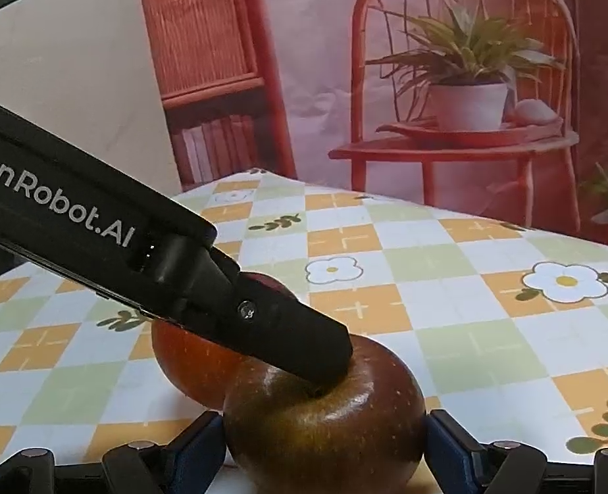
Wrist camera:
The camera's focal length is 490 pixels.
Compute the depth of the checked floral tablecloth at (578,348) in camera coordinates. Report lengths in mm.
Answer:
218 millimeters
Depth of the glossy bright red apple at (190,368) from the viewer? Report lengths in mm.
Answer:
195 millimeters
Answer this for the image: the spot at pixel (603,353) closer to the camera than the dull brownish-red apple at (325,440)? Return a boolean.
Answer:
false
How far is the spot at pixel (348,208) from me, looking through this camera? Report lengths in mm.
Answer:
464 millimeters
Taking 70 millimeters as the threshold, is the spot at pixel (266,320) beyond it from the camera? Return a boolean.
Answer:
true
